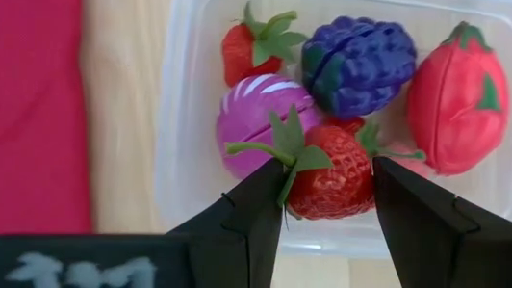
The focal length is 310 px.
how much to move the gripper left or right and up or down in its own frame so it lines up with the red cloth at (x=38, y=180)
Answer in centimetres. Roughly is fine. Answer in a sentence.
The sideways and vertical offset from the gripper's axis to the red cloth at (x=38, y=180) is 15 cm to the left and 4 cm down.
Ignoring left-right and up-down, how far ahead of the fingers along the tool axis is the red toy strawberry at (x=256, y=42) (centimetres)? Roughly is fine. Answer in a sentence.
The red toy strawberry at (x=256, y=42) is 5 cm ahead.
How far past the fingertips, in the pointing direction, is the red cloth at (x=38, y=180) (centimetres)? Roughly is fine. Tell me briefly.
5 cm.
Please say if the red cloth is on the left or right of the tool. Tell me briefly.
Easy: left.
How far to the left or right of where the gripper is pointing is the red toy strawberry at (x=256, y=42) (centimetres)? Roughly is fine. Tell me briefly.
3 cm to the left or so.
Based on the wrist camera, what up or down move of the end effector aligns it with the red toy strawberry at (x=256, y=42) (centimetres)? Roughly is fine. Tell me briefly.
Approximately 4 cm up.
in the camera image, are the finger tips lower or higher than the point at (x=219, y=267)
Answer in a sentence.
In the camera image, the finger tips appear higher than the point at (x=219, y=267).
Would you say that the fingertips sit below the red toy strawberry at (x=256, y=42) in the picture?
Yes.
